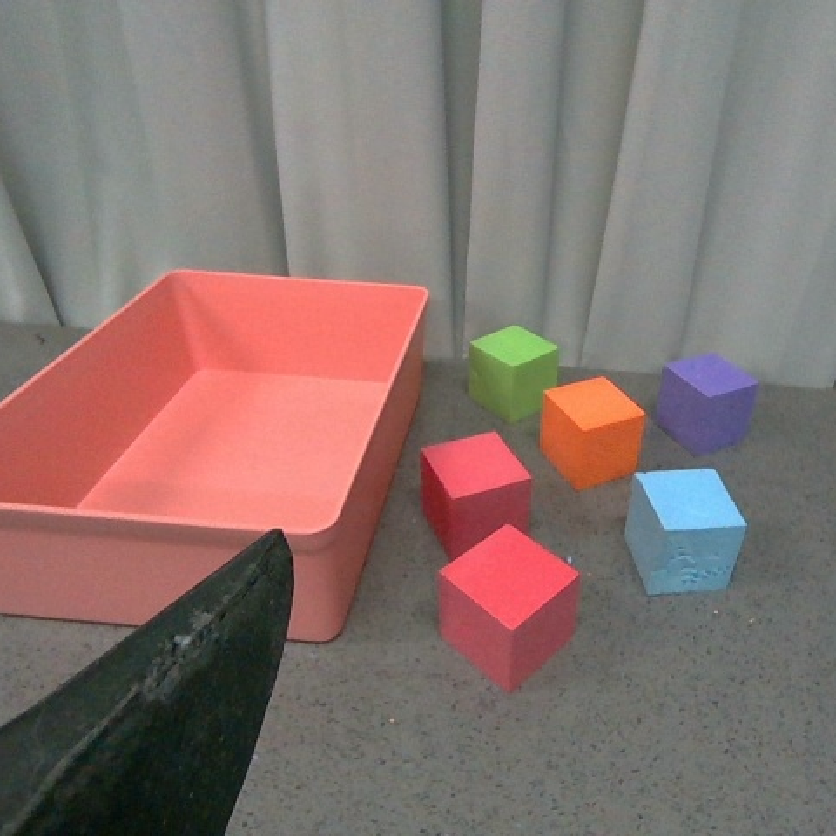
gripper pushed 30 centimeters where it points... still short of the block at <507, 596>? no
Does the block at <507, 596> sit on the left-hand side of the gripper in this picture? yes
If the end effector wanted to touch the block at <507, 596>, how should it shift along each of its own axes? 1.3 centimeters left; 20.8 centimeters down; 21.0 centimeters forward
